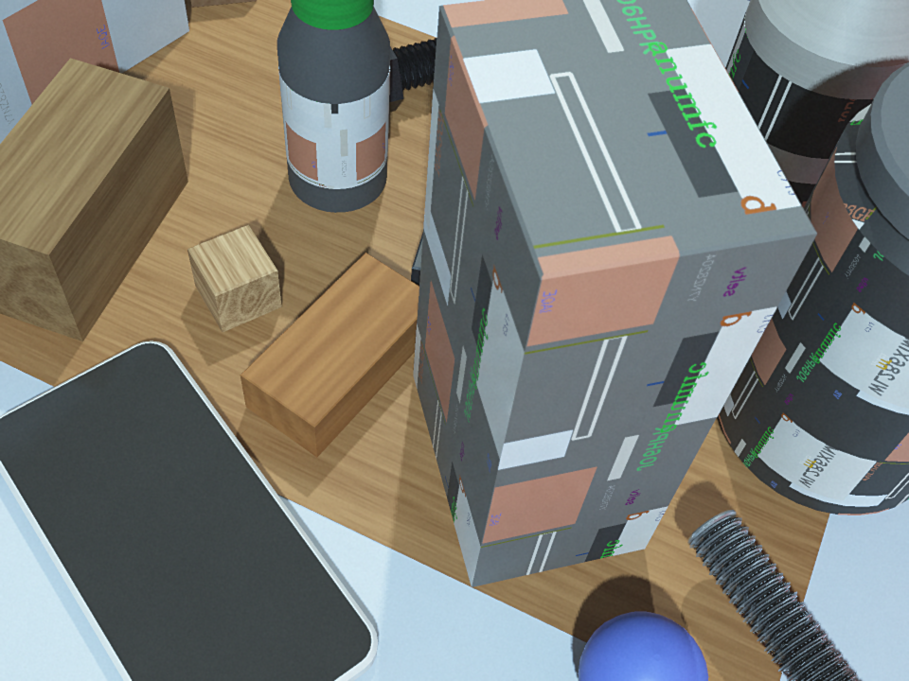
The real width of the block @ column 335, row 355 is roughly 4.0 cm.
The longest side of the block @ column 335, row 355 is approximately 7.5 cm.
From the viewpoint of this photo, the box @ column 586, row 270 is 22.5 cm away.
